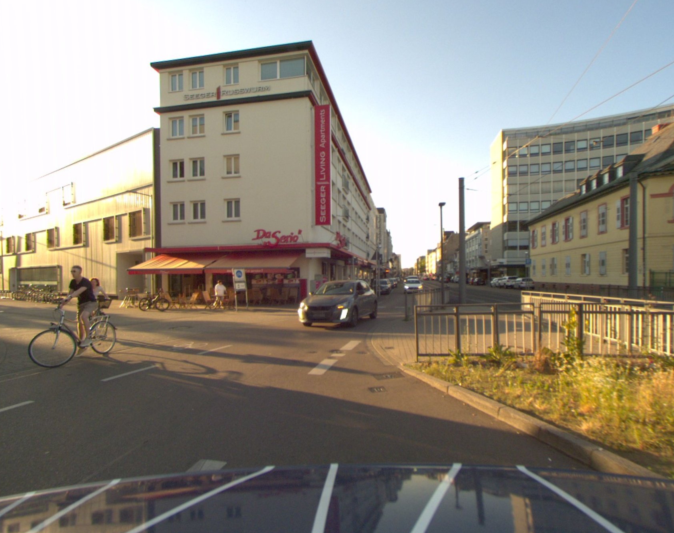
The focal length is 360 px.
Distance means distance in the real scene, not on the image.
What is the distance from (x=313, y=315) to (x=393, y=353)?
3380mm

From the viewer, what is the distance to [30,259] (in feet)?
123

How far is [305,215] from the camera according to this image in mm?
22550

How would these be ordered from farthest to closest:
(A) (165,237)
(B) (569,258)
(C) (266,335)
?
(B) (569,258), (A) (165,237), (C) (266,335)

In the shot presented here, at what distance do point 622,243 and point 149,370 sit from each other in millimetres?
35424

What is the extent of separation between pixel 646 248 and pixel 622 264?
3.27 metres

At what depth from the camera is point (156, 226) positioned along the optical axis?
24.6 meters

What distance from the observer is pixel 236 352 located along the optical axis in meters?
8.14

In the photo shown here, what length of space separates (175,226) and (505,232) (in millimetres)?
58430

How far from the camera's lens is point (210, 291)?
2364cm

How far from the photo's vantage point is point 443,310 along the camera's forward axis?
619 inches

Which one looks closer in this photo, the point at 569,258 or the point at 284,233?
the point at 284,233

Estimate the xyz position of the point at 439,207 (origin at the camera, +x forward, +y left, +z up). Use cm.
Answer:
(1568, -439, 251)

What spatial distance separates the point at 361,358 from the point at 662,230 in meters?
29.6

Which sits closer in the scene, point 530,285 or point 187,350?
point 187,350

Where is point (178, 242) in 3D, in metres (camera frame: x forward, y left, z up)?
(24.13, 10.53, 1.53)

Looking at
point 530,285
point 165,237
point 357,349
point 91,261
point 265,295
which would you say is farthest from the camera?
point 530,285

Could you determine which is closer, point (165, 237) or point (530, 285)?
point (165, 237)

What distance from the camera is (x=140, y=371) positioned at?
6.67m

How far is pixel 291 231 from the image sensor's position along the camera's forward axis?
2270 centimetres

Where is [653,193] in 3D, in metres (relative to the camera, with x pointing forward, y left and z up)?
(26.35, -22.61, 5.14)

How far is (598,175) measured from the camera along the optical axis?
116ft

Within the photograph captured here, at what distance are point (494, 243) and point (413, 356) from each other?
235ft
